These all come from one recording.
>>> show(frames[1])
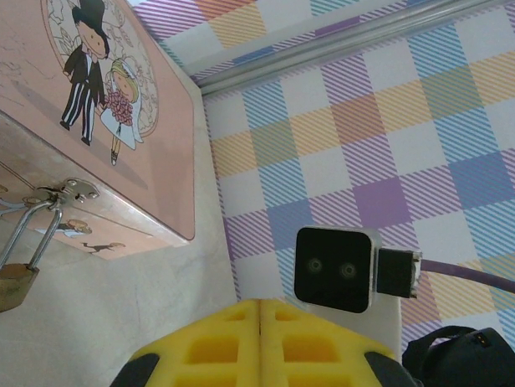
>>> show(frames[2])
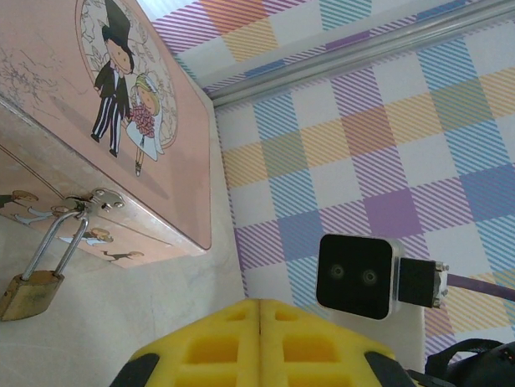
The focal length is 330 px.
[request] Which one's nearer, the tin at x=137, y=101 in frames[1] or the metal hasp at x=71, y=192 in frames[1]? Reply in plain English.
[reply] The metal hasp, it seems.
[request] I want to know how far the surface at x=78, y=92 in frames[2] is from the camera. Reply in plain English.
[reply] The surface at x=78, y=92 in frames[2] sits about 17.5 centimetres away.
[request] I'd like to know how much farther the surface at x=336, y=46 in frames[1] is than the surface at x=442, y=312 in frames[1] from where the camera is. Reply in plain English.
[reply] 9.3 centimetres more distance.
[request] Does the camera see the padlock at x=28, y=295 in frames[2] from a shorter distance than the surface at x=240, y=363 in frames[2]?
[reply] no
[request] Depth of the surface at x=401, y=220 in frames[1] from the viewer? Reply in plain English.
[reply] Its depth is about 61.0 centimetres.
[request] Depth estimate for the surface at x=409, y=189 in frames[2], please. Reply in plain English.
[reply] Its depth is about 62.1 centimetres.
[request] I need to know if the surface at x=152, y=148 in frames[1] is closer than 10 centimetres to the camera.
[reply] no
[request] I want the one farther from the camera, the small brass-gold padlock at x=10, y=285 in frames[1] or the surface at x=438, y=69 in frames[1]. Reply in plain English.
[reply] Farther: the surface at x=438, y=69 in frames[1]
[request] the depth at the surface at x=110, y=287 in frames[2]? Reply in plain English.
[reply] 28.0 centimetres from the camera.
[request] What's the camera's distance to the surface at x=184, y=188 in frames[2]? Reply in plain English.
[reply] Roughly 27.1 centimetres.
